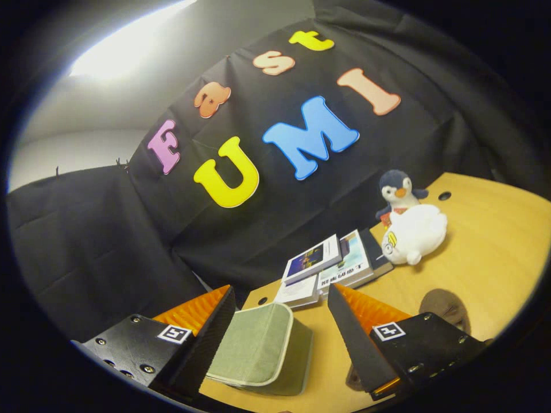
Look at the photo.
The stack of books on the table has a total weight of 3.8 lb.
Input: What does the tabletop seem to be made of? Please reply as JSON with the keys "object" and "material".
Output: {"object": "tabletop", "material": "wood"}
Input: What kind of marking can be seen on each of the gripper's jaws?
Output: Each jaw has a small square black-and-white marker on it.
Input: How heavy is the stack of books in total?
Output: The stack of books weighs 3.8 lb in total.
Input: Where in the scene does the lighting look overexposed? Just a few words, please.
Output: At the upper left
Input: Any idea how far the spot at (301, 193) is from the plush penguin toy at (398, 195)?
Output: 17.6 inches
